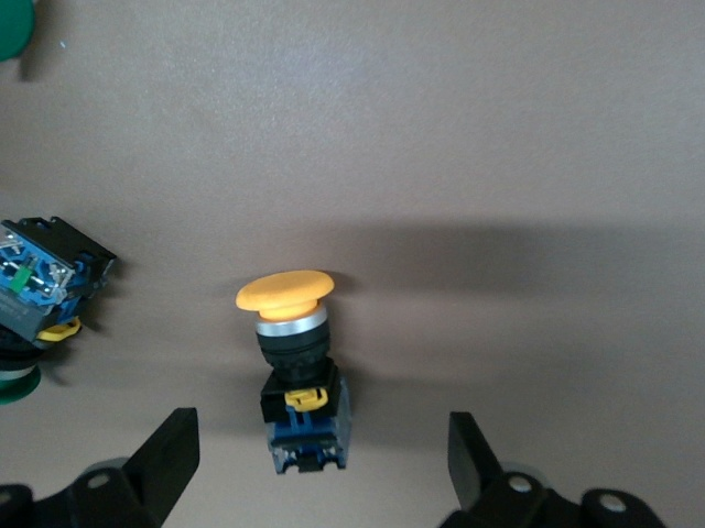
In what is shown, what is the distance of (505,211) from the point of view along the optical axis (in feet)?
0.572

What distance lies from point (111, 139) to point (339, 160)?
0.321 feet

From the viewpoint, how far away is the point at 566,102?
16.3 centimetres

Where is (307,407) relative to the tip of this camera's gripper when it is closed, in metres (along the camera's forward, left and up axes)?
(0.001, 0.008, 0.005)

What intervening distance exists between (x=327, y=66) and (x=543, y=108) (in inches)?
3.37

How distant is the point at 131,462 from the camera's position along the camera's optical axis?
0.376 ft

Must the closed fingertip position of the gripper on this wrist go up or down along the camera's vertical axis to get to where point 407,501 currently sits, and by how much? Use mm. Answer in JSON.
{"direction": "down", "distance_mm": 56}

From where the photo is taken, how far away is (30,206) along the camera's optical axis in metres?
0.189

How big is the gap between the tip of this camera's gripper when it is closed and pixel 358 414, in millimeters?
40

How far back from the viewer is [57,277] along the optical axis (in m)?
0.169

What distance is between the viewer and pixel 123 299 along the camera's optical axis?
19.6 centimetres

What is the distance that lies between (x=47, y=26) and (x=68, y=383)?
161 millimetres

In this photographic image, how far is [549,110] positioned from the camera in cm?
16.4

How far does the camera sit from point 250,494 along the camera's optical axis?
0.705 feet

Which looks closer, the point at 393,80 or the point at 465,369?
the point at 393,80

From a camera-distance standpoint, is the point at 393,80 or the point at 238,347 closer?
the point at 393,80

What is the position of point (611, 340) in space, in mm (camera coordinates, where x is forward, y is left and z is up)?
(183, -111, -32)

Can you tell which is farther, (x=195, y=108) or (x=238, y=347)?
(x=238, y=347)

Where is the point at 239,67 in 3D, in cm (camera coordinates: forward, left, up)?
(17.0, 4.6, 7.9)

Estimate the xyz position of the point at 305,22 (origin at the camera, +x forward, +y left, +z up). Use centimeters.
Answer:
(16.4, 1.9, 9.4)

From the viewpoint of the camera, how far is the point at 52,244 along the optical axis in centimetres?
17.1

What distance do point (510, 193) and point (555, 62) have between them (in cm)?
5.1

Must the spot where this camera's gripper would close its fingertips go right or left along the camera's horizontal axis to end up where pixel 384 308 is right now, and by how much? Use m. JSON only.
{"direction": "right", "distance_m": 0.024}

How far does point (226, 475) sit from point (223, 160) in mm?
155

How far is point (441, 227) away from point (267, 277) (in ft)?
0.249
